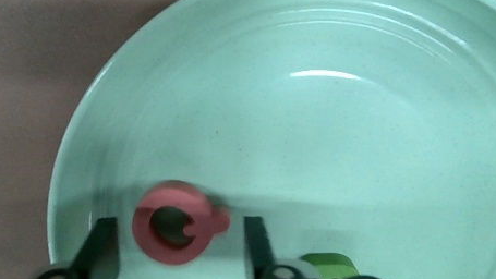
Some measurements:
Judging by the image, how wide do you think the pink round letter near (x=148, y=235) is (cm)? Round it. I'd put it at 3 centimetres.
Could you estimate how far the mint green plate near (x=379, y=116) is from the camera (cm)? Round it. The mint green plate near (x=379, y=116) sits about 16 centimetres away.
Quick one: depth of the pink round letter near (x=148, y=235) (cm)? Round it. The pink round letter near (x=148, y=235) sits about 16 centimetres away.
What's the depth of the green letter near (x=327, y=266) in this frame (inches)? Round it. Estimated at 6 inches.
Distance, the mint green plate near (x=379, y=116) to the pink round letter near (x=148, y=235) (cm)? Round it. Straight line: 10 centimetres.
